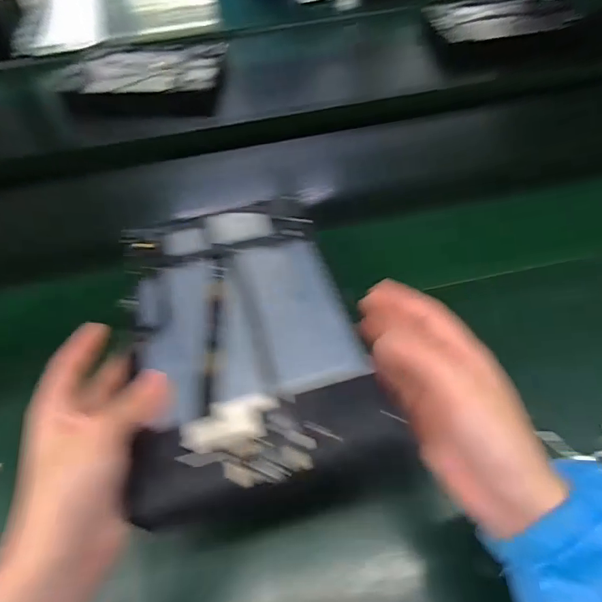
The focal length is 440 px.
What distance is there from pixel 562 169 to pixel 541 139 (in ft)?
0.358

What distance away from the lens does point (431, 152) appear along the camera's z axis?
148.6 cm

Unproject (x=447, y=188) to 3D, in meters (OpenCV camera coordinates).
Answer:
(0.493, -0.377, 1.493)

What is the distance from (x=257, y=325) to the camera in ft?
0.984

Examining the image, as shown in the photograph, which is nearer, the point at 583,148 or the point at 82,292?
the point at 82,292

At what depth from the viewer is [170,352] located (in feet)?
0.957

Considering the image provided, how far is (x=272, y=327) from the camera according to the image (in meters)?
0.297

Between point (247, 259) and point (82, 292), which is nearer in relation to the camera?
point (247, 259)

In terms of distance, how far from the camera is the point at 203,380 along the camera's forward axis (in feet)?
0.905

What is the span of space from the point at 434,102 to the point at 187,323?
1402 millimetres

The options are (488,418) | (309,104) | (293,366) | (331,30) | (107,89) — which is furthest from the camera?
(309,104)

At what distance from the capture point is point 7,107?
0.963 meters

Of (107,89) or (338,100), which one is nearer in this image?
(107,89)

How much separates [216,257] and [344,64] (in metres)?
0.794

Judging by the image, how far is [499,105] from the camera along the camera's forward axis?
52.43 inches

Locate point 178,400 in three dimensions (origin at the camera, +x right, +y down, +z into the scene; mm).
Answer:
(-73, 59, 266)

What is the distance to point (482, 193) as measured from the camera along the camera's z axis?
1442mm

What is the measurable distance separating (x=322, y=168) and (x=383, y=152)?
21.7 centimetres

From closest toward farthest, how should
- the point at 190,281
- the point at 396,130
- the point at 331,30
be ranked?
the point at 190,281 → the point at 331,30 → the point at 396,130

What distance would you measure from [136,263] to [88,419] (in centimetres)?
15.1

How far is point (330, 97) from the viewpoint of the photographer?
3.312 ft

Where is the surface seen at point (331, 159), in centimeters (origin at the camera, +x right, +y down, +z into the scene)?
(10.8, -49.7, 154.3)

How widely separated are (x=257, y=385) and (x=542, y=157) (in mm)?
1357
